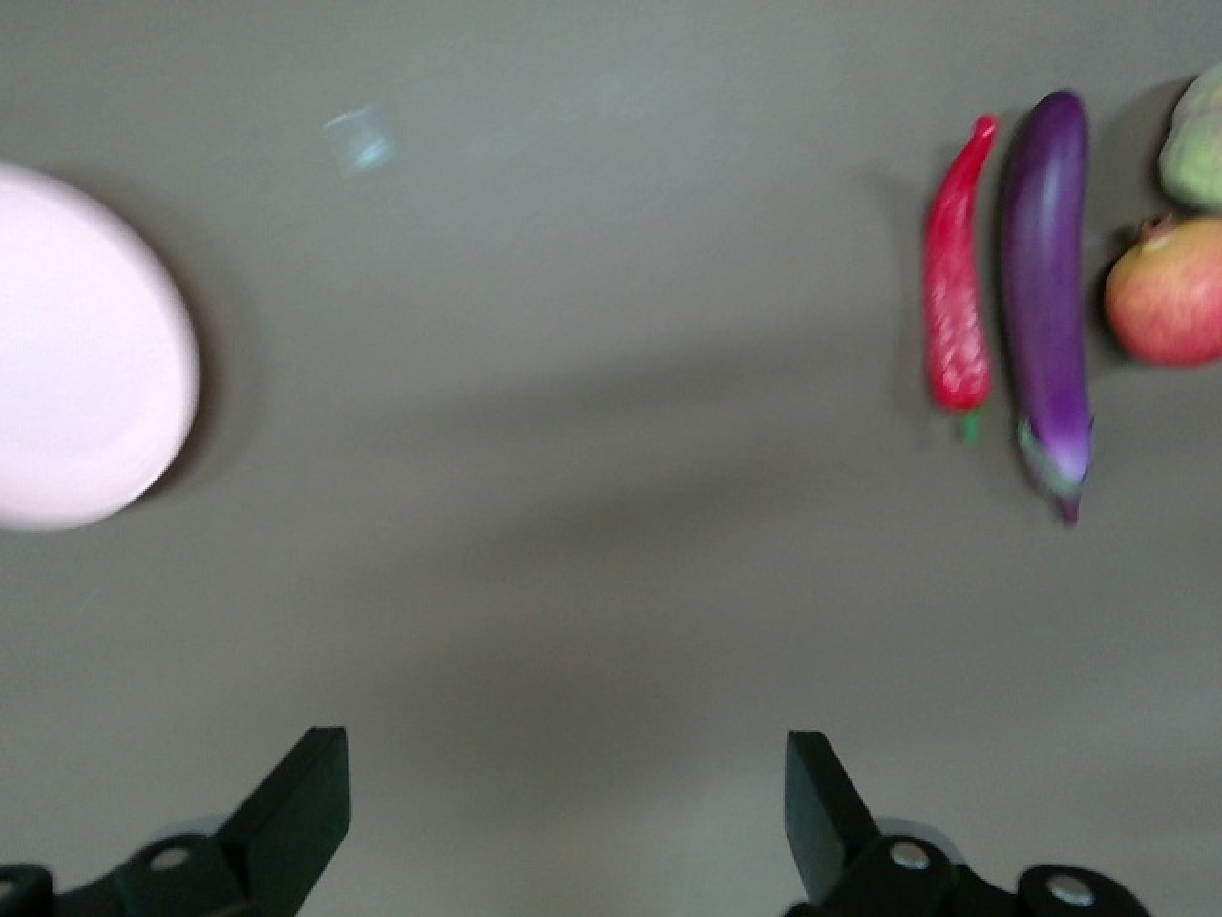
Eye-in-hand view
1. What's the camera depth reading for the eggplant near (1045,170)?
It's 0.390 m away.
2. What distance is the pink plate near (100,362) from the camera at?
Close to 0.434 m.
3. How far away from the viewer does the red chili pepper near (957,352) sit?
Around 0.429 m.
